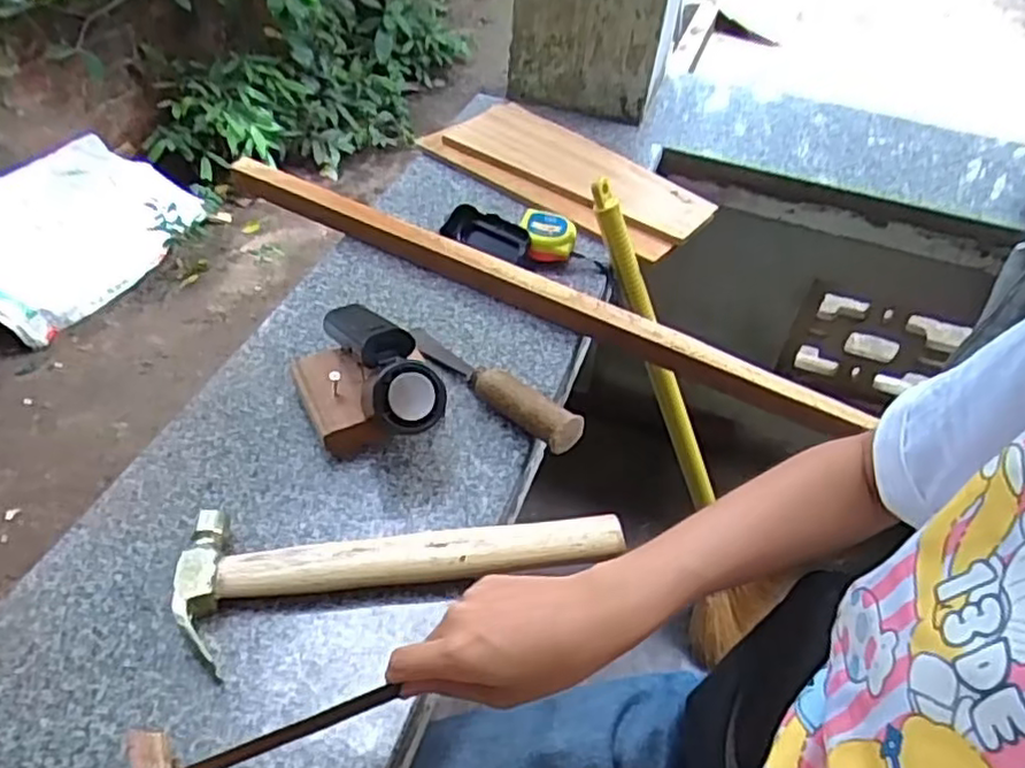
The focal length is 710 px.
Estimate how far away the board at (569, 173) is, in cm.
93.2
